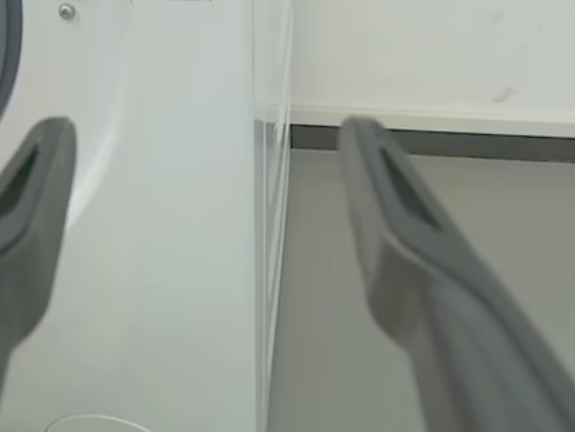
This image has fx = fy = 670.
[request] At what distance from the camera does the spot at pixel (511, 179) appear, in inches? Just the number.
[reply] 40.1
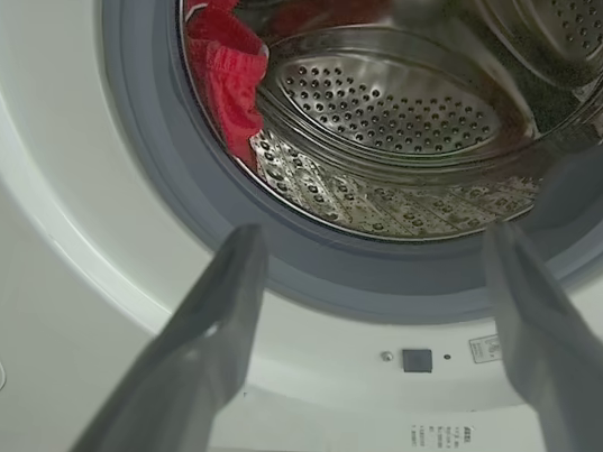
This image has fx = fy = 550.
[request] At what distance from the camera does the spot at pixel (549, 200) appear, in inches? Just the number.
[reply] 14.8
